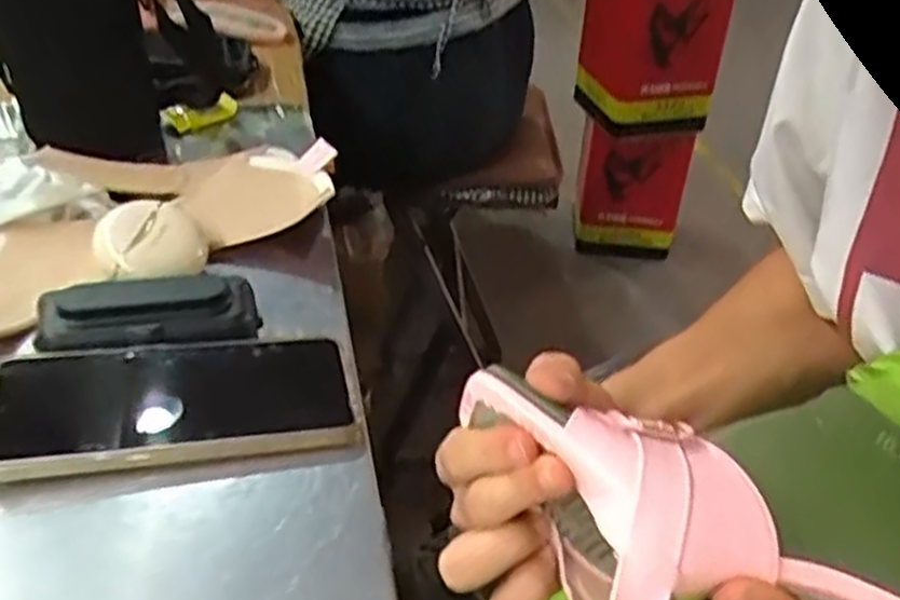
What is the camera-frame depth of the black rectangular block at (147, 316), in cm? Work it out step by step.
Edge pixels: (38, 318), (255, 303)
Real size parallel to the image plane ≈ 11.6 cm
Size in pixels = √((255 - 38)² + (318 - 303)²) = 218 px
Focal length ≈ 820 px
Distance from the camera = focal length × real size / size in pixels = 820 × 11.6 / 218 = 43.6 cm
